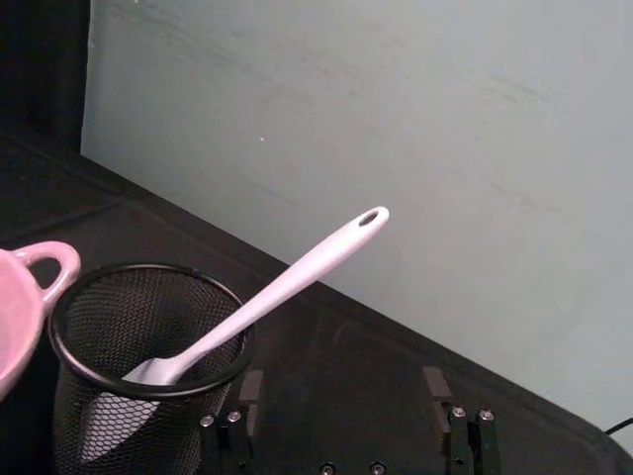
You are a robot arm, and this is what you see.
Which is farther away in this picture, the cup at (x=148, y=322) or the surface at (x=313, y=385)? The surface at (x=313, y=385).
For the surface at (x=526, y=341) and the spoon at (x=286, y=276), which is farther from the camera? The surface at (x=526, y=341).
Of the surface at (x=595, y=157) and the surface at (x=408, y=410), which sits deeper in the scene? The surface at (x=595, y=157).
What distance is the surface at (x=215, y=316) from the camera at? 22.1 centimeters.
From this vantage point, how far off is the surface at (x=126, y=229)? 40.2 centimeters.
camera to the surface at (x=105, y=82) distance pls 81.6 centimeters.
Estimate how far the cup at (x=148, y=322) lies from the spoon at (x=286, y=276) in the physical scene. 9.0 centimeters.
